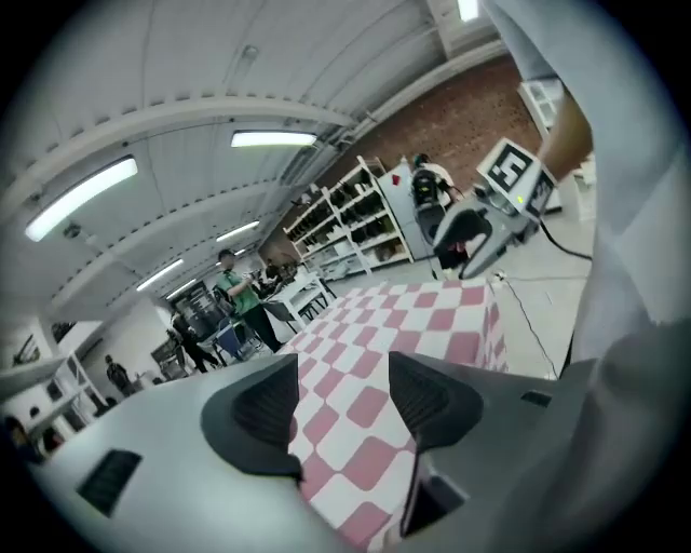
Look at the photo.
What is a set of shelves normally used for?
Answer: Storing things
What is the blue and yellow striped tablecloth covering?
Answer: The tablecloth is checkered, not striped.
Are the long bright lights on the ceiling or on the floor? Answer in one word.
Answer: Ceiling
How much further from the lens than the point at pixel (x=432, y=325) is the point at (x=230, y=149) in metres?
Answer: By about 1.225 m.
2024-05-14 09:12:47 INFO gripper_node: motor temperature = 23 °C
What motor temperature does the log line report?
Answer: The log line reports a motor temperature of 23 °C.
